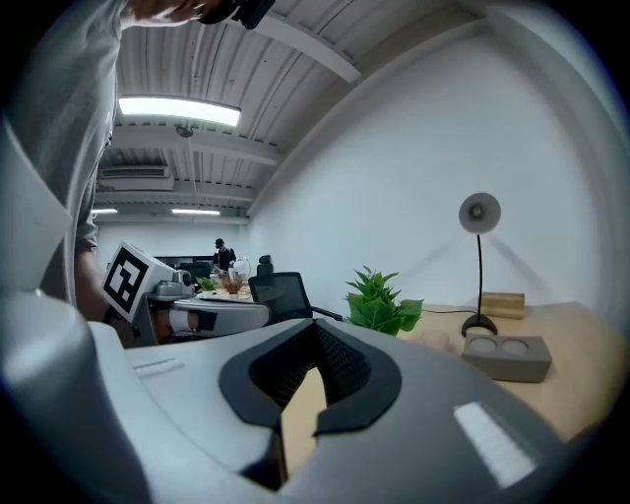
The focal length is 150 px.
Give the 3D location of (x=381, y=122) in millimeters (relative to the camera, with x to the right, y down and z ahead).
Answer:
(483, -963, 855)

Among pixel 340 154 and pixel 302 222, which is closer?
pixel 340 154

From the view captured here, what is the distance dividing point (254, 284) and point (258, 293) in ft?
0.219

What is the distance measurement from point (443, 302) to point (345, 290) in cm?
75.0

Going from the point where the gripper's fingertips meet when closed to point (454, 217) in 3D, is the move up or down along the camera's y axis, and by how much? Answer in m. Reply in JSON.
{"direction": "up", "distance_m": 0.232}

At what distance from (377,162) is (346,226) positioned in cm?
54.7

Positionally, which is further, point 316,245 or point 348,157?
point 316,245

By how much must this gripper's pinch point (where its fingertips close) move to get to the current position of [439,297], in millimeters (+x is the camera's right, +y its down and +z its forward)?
(677, 199, 554)

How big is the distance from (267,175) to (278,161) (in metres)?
0.530

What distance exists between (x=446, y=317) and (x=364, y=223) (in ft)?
2.555

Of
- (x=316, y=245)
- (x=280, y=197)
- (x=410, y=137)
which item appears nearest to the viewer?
(x=410, y=137)

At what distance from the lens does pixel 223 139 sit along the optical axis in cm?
154.8

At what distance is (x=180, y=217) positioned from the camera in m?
3.204

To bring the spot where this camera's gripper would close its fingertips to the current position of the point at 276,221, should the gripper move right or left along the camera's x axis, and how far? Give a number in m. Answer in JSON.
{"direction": "left", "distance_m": 0.660}

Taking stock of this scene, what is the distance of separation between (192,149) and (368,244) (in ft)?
7.864

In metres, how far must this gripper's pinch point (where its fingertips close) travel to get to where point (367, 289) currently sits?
0.292

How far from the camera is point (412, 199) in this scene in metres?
0.772

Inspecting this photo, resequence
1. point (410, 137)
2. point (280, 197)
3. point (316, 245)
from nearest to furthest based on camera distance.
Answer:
point (410, 137), point (316, 245), point (280, 197)

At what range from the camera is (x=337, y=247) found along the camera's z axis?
1303 millimetres

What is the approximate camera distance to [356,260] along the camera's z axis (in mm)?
1135

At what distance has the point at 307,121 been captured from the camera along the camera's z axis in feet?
4.732

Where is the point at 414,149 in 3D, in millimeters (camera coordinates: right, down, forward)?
(604, -631, 713)

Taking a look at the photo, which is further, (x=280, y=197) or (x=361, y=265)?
(x=280, y=197)

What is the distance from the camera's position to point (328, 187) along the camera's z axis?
4.462 ft

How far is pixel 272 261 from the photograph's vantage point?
8.488ft

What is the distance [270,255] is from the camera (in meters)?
2.651

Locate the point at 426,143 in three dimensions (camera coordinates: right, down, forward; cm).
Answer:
(65.3, -64.4, 64.9)
